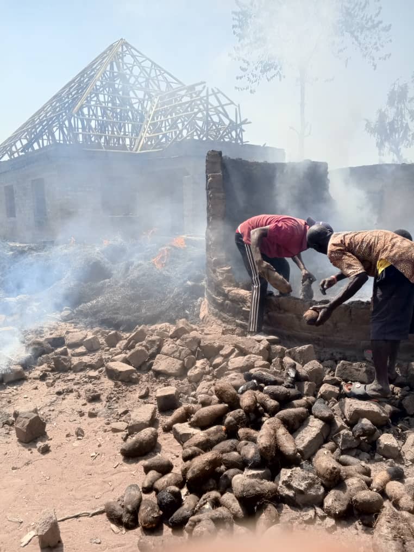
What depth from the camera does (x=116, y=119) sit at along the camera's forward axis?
1856 cm

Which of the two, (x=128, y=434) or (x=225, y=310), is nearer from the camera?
(x=128, y=434)

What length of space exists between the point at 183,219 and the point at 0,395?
10861 mm

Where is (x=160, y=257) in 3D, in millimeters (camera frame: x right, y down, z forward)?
(-1141, -442, 10141)

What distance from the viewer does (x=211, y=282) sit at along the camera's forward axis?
693cm

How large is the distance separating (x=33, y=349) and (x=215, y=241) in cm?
320

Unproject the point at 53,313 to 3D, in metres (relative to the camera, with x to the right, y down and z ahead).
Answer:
(-3.18, 0.77, 8.65)

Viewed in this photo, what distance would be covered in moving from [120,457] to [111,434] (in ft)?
1.34

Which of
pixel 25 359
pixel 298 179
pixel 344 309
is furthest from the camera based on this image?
pixel 298 179

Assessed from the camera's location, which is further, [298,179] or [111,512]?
[298,179]

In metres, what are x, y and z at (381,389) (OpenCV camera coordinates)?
(1.56, 1.02, 3.75)

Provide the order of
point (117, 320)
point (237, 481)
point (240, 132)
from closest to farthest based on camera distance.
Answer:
point (237, 481) < point (117, 320) < point (240, 132)

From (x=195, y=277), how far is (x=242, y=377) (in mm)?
4892

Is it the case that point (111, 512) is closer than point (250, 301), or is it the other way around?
point (111, 512)

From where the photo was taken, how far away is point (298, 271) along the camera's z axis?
9.05 meters

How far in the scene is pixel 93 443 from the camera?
3762 mm

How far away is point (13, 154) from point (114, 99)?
19.5ft

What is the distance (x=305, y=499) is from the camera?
106 inches

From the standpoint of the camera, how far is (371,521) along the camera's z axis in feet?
8.38

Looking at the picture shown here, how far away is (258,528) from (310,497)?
1.36 feet

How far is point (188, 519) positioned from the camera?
260cm

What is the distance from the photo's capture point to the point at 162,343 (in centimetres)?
558

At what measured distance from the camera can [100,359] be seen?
5492 mm
